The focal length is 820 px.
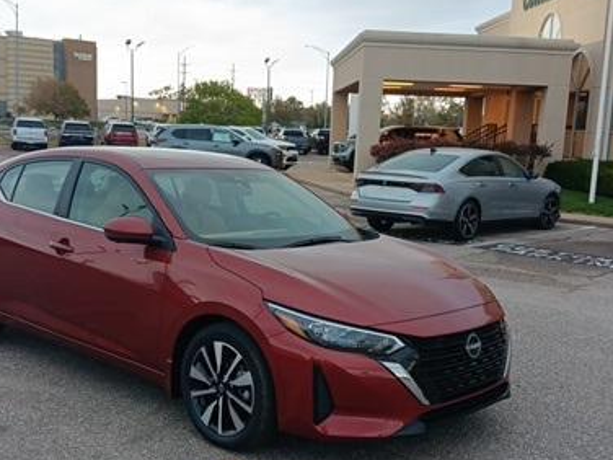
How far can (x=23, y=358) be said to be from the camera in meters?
5.79

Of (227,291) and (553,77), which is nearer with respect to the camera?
(227,291)

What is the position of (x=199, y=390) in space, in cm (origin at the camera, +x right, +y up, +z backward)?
(-57, -86, -435)

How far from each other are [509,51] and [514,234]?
39.2ft

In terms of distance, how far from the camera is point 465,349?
4.13 metres

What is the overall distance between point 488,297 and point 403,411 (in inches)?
40.6

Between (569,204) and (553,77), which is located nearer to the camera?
(569,204)

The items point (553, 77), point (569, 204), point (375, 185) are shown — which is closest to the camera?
point (375, 185)

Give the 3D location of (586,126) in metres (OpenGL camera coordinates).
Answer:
(9.20, 3.39, -27.45)

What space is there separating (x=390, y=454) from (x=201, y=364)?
1.10 meters

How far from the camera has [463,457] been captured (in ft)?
14.0

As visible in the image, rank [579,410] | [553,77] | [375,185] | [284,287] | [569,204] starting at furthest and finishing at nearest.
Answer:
[553,77]
[569,204]
[375,185]
[579,410]
[284,287]

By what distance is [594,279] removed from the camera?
1019cm

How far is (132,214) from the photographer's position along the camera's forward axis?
496 cm

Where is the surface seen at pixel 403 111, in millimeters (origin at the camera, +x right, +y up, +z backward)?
(8805, 10715, -75520)

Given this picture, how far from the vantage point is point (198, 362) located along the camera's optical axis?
4.35 m

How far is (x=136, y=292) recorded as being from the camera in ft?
15.3

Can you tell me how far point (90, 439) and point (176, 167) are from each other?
183 centimetres

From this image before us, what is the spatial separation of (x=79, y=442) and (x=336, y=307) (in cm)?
160

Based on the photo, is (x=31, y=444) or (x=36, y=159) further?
(x=36, y=159)

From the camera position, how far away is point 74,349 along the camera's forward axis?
5185mm

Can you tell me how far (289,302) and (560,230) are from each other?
12.2 metres

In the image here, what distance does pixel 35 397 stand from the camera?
4996 millimetres
